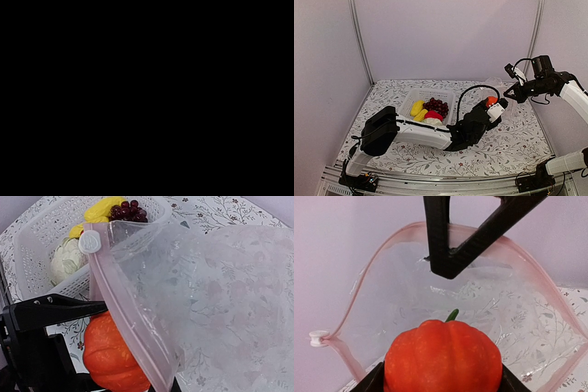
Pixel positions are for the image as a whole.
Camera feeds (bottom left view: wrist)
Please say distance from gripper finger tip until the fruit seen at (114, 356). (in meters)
0.039 m.

